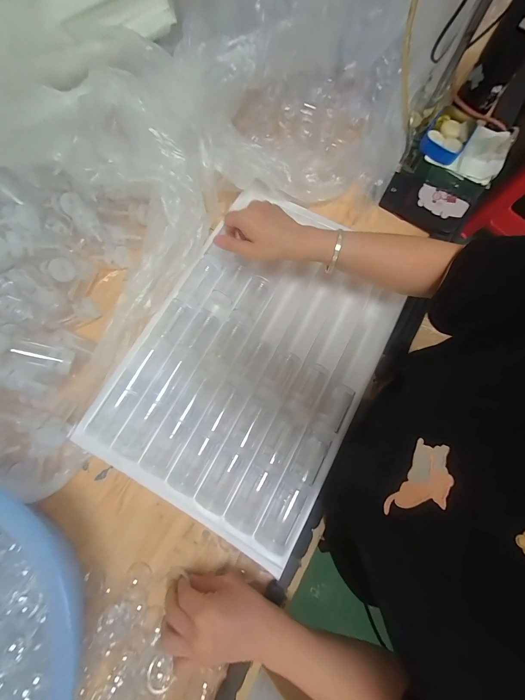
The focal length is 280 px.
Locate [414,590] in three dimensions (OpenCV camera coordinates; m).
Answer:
(0.148, 0.234, 0.274)

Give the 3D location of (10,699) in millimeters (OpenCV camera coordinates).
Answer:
(-224, 312, 251)

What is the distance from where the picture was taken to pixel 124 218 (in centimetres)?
49.5

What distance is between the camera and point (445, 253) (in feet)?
1.15

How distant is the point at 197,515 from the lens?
0.36m

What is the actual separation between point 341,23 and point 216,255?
520 millimetres

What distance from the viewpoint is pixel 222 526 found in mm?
361

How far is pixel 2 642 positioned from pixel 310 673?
0.30 meters

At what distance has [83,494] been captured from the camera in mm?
387

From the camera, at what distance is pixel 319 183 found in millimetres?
488

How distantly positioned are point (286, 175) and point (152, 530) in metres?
0.57

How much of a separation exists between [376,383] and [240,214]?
0.31m

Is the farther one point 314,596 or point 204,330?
point 314,596

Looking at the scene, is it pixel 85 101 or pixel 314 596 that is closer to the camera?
pixel 85 101

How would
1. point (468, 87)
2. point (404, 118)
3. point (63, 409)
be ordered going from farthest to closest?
1. point (468, 87)
2. point (404, 118)
3. point (63, 409)

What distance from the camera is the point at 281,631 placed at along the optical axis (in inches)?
11.63

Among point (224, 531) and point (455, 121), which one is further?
point (455, 121)

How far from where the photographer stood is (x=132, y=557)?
36.4 centimetres

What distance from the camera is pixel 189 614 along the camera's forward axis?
11.64 inches

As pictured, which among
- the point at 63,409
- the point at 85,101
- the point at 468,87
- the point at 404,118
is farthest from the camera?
the point at 468,87

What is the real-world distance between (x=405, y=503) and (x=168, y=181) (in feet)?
1.51

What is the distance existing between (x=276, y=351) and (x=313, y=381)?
6.7 cm

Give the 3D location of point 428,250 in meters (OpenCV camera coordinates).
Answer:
(0.212, -0.127, 0.358)
